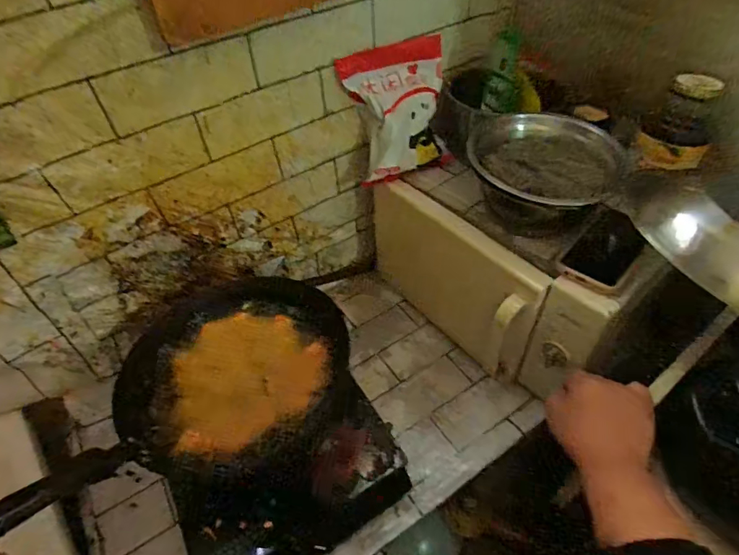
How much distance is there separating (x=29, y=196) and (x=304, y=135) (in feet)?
1.249

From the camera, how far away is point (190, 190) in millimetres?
668

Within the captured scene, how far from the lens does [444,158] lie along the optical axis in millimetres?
778

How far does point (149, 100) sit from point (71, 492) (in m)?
0.577

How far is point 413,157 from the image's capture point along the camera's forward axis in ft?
2.478

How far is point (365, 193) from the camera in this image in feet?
2.869

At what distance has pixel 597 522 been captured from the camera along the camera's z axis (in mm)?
417

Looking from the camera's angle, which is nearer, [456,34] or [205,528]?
[205,528]

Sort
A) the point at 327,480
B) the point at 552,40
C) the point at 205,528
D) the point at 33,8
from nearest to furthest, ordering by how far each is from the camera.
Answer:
1. the point at 33,8
2. the point at 205,528
3. the point at 327,480
4. the point at 552,40

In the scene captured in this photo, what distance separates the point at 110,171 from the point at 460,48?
0.587 meters

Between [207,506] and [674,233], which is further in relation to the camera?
[207,506]

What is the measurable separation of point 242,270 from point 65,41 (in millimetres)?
407

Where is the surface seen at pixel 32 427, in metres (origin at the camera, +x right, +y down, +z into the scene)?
(-0.523, 0.233, 0.705)

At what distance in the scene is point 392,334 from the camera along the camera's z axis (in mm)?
859

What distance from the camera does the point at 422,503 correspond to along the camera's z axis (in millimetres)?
650

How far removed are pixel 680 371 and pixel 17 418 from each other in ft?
2.989

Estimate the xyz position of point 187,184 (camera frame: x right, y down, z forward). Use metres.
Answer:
(-0.264, -0.135, 0.660)

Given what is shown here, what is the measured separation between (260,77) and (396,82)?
0.740 feet

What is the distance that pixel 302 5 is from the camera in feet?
2.006

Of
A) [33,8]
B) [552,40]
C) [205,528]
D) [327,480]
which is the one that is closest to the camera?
[33,8]

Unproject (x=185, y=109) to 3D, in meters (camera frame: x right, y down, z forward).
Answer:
(-0.244, -0.222, 0.602)

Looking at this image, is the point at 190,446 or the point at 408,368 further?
the point at 408,368

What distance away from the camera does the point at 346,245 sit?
3.057 ft
